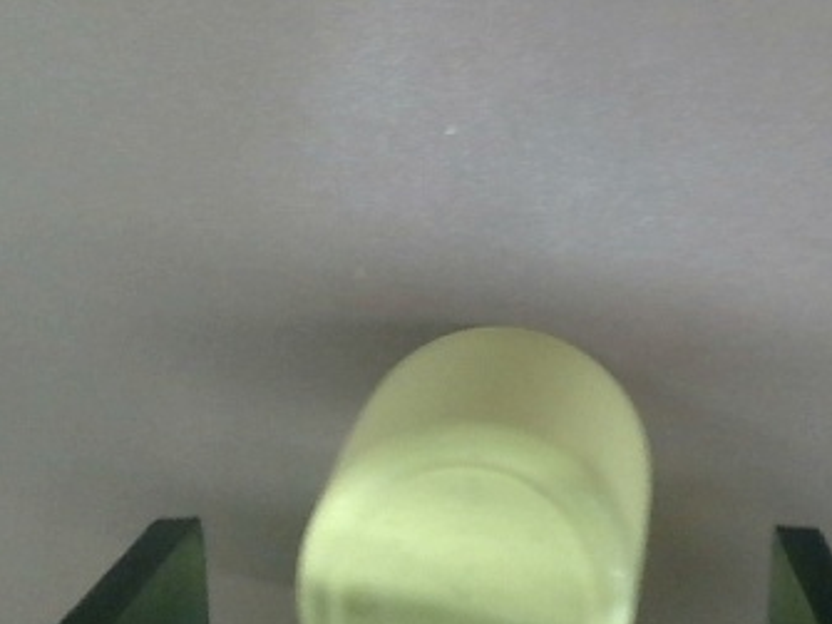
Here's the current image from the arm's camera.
Right now, the yellow cup at (480, 520) is 0.7 inches from the gripper tips.
